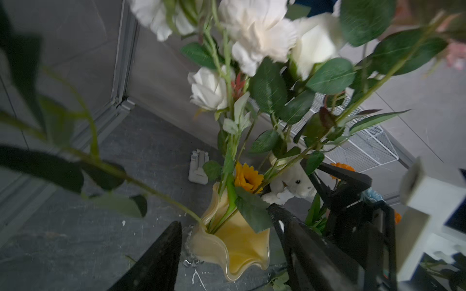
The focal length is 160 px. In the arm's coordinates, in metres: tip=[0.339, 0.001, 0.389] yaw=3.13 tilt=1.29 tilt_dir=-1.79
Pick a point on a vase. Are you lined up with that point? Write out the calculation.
Vase: pixel (235, 249)
Going straight down, the gripper lands at: (125, 282)
Gap right in the image ≈ 0.145 m
Gap up in the image ≈ 0.040 m
Image right, in the arm's axes = (cos(yaw), sin(yaw)) = (cos(3.13), sin(3.13)) = (-1.000, 0.012)
Image up, in the arm's axes = (-sin(yaw), cos(yaw)) = (-0.012, -1.000)
Move = gap right * image right + gap up * image up = 0.145 * (-1.000, 0.012) + 0.040 * (-0.012, -1.000) = (-0.145, -0.038) m
Goal = tip + move = (0.339, 0.001) + (-0.145, -0.038) = (0.194, -0.037) m
Length of the move = sqrt((-0.145)^2 + (-0.038)^2) = 0.150 m
Lined up (within 0.02 m)? 0.150 >= 0.02, so no
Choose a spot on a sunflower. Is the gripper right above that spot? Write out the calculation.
Sunflower: pixel (248, 179)
Going straight down, the gripper lands at: (125, 282)
Gap right in the image ≈ 0.111 m
Gap up in the image ≈ 0.122 m
Image right, in the arm's axes = (cos(yaw), sin(yaw)) = (cos(3.13), sin(3.13)) = (-1.000, 0.012)
Image up, in the arm's axes = (-sin(yaw), cos(yaw)) = (-0.012, -1.000)
Move = gap right * image right + gap up * image up = 0.111 * (-1.000, 0.012) + 0.122 * (-0.012, -1.000) = (-0.112, -0.121) m
Goal = tip + move = (0.339, 0.001) + (-0.112, -0.121) = (0.227, -0.120) m
Length of the move = sqrt((-0.112)^2 + (-0.121)^2) = 0.165 m
Lined up (within 0.02 m)? 0.165 >= 0.02, so no
